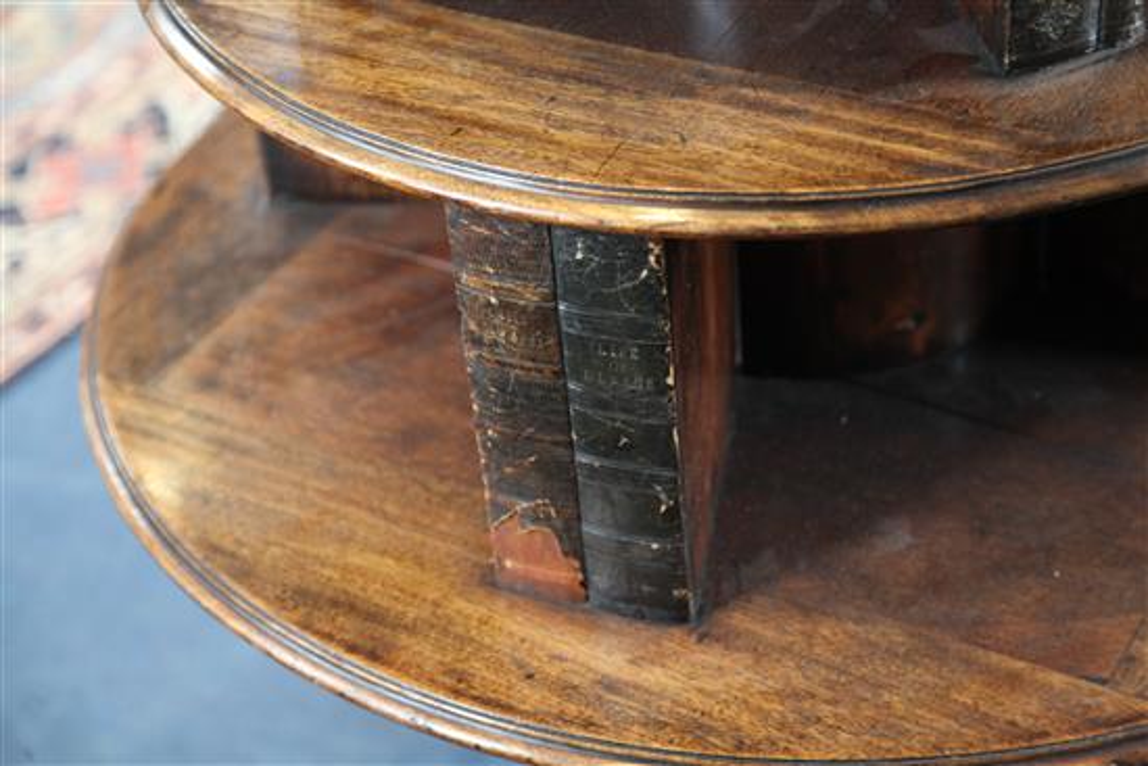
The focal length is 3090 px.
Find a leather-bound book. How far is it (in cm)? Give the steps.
Location: (518, 401)
Edges: (493, 218), (552, 597)
Size in pixels = √((552 - 493)² + (597 - 218)²) = 384 px
Actual size ≈ 21.0 cm
Depth = focal length · actual size / size in pixels = 3090 · 21.0 / 384 = 169.0 cm
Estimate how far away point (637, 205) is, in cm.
151.2
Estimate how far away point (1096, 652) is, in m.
1.726
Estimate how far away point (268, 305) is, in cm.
206.4
